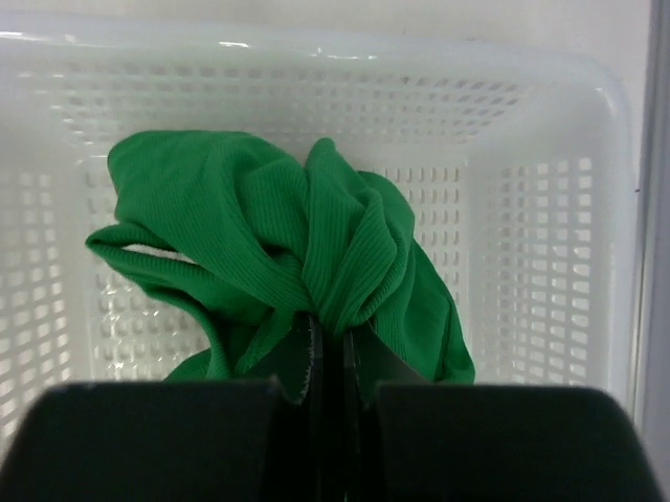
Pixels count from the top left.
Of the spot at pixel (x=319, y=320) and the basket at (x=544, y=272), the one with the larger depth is the basket at (x=544, y=272).
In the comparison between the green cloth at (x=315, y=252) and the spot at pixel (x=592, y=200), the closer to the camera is the green cloth at (x=315, y=252).
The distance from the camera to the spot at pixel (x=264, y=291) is 11.9 cm.
